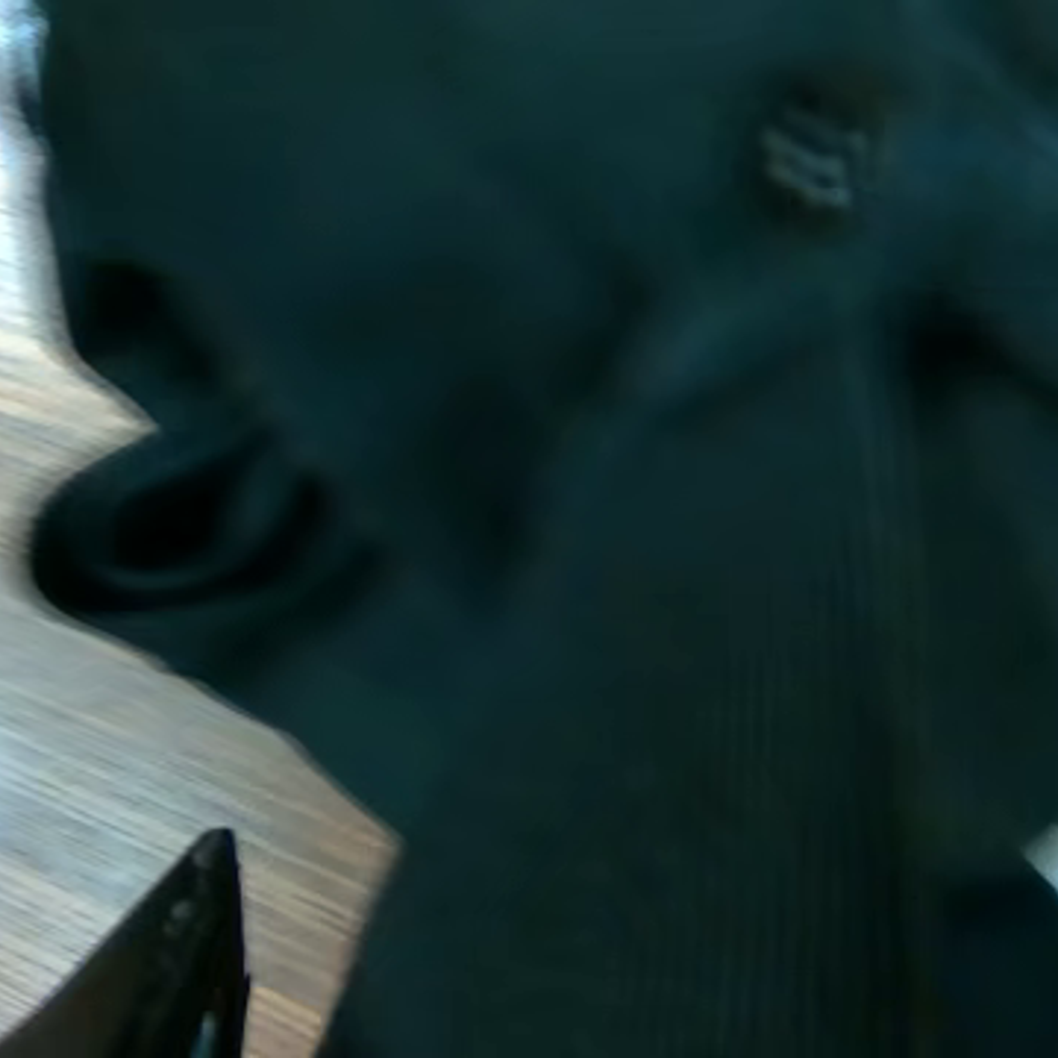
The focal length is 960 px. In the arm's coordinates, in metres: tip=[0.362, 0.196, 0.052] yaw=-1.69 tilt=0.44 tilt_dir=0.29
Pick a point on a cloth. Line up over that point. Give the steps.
Cloth: pixel (730, 495)
Going straight down, the gripper lands at: (474, 735)
Gap right in the image ≈ 0.034 m
Gap up in the image ≈ 0.038 m
Image right, in the arm's axes = (cos(yaw), sin(yaw)) = (cos(-1.69), sin(-1.69)) = (-0.119, -0.993)
Image up, in the arm's axes = (-sin(yaw), cos(yaw)) = (0.993, -0.119)
Move = gap right × image right + gap up × image up = 0.034 × (-0.119, -0.993) + 0.038 × (0.993, -0.119) = (0.034, -0.038) m
New position = tip + move = (0.362, 0.196) + (0.034, -0.038) = (0.396, 0.158) m
Distance to move = √(0.034² + (-0.038)²) = 0.051 m
Lined up before the move (within 0.02 m)? 0.051 ≥ 0.02, so no
